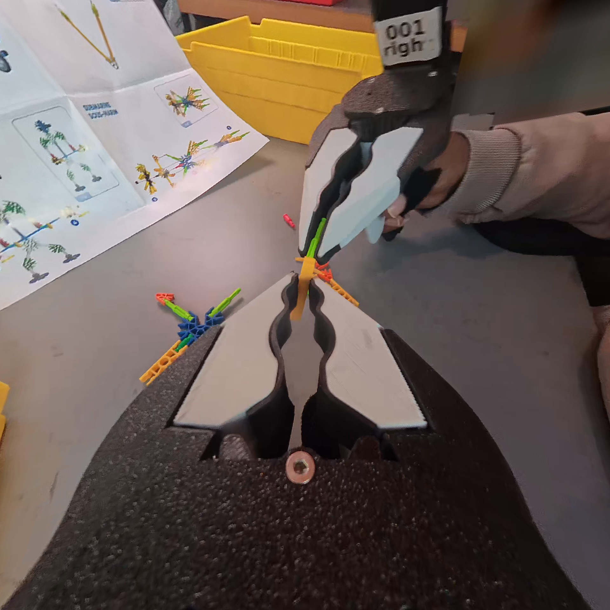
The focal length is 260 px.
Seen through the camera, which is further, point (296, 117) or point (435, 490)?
point (296, 117)

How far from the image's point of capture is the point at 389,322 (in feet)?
0.754

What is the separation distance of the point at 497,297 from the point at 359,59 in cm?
48.0

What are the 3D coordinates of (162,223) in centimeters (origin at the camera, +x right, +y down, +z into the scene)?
(-16.4, -9.4, 29.4)

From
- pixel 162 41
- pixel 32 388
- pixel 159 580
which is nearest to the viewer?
pixel 159 580

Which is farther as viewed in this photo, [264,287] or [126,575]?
[264,287]

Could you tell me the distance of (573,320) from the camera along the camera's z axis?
0.779ft

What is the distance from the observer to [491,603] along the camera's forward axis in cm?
3.7

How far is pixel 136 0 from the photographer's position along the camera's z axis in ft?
0.988

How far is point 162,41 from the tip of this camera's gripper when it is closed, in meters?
0.406

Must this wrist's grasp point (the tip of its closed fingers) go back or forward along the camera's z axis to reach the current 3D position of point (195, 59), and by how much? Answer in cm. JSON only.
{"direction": "forward", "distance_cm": 21.5}

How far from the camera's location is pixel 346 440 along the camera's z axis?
7.3 centimetres

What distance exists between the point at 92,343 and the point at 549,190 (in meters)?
0.430

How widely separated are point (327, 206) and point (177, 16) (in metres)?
0.798

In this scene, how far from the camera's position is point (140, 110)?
1.011ft

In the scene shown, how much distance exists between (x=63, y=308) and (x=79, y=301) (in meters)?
0.012

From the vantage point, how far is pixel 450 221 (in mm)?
318

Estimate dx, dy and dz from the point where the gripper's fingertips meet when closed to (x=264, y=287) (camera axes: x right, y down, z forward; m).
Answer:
(-0.039, -0.003, 0.095)

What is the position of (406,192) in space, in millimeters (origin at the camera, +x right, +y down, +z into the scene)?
(67, -74, 170)

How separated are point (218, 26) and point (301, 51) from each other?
5.77 inches

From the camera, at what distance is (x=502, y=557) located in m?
0.041

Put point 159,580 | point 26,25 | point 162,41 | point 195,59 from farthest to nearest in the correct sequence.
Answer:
point 195,59, point 162,41, point 26,25, point 159,580

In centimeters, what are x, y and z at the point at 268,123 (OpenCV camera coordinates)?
(-5.8, -28.9, 40.7)

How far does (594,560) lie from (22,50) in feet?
1.807

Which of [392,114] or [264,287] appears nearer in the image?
[392,114]

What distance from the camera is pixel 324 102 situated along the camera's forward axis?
351 mm

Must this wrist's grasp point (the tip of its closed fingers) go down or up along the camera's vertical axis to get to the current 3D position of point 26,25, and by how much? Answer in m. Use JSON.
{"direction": "up", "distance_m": 0.236}
